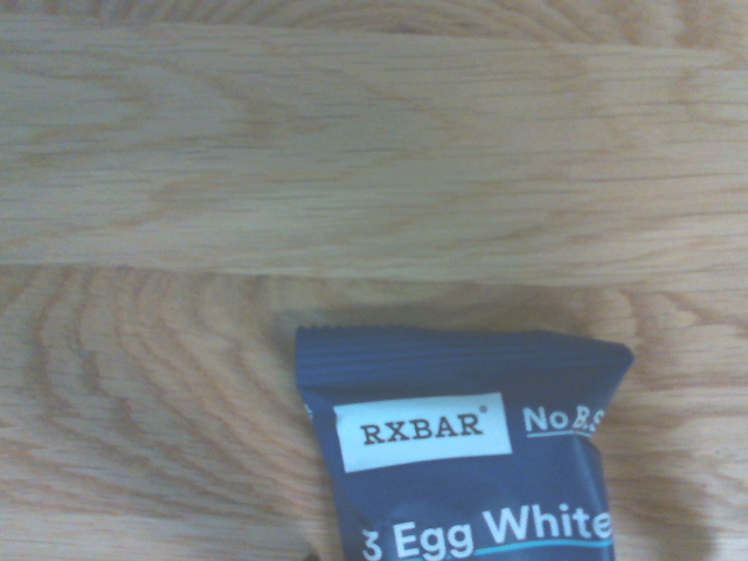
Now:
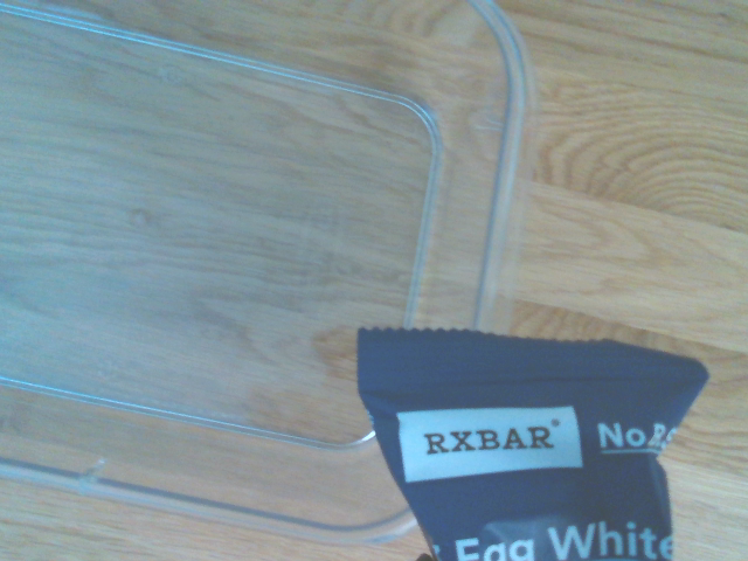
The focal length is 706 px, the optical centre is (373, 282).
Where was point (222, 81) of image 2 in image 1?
out of view
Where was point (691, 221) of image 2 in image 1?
[323, 33]
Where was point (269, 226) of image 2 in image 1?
out of view
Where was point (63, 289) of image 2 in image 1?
out of view
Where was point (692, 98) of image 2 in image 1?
out of view
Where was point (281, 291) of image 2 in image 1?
out of view
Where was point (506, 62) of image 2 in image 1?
out of view
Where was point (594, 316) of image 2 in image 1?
[154, 266]
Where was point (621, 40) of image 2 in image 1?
out of view
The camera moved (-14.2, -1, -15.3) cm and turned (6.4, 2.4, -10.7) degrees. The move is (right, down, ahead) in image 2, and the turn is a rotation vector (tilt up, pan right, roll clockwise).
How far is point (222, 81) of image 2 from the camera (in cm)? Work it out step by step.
Same point in image 1: out of view, so can't triangulate
Estimated depth ≈ 29.3 cm
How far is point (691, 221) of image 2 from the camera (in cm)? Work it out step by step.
Same point in image 1: (323, 33)
Lens distortion: small
With the camera's turn undone = (323, 33) rotated by (-6.4, -2.4, 10.7) degrees = (334, 110)
Shift in x = 334 − 691 = -357 px
Pixels from centre = 334 − 373 = -39 px
Depth = (focal length × move right − pixels from centre × move ahead) ÷ shift = (706 × (-14.2) − (-39) × (-15.3)) ÷ (-357) = (-10025.2 − 596.7) ÷ (-357) = -10621.9 ÷ (-357) = 29.8 cm
